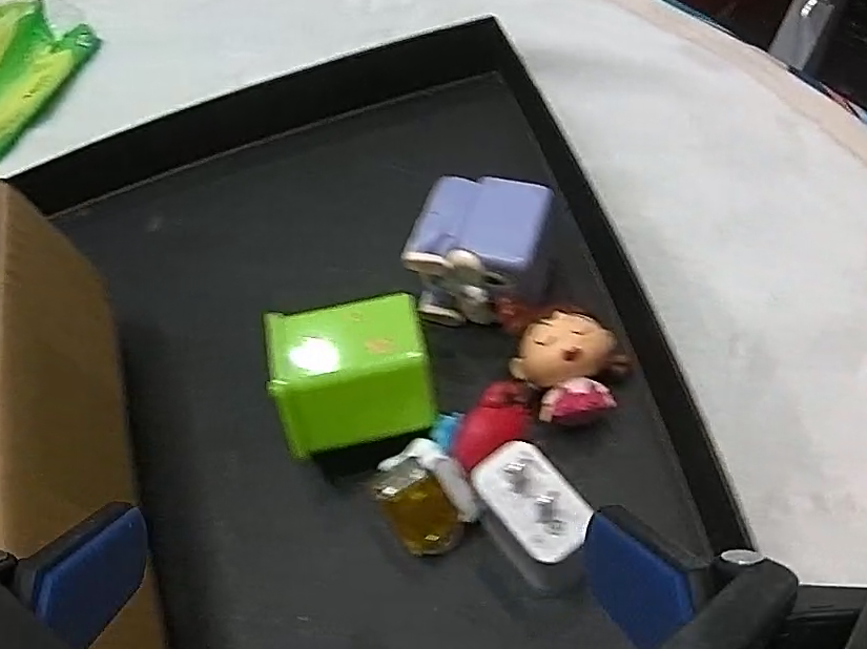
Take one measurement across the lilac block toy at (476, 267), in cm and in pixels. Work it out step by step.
Real size ≈ 5.3 cm
Opposite edges: (473, 323), (481, 178)
Apparent size = √((481 − 473)² + (323 − 178)²) = 145 px
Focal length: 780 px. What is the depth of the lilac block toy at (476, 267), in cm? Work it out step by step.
Distance from the camera = focal length × real size ÷ apparent size = 780 × 5.3 ÷ 145 = 28.5 cm
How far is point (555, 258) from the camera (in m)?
0.300
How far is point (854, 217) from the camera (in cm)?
27.1
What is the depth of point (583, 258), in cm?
29.7
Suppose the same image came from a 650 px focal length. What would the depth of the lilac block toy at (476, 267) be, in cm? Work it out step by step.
Distance from the camera = focal length × real size ÷ apparent size = 650 × 5.3 ÷ 145 = 23.8 cm
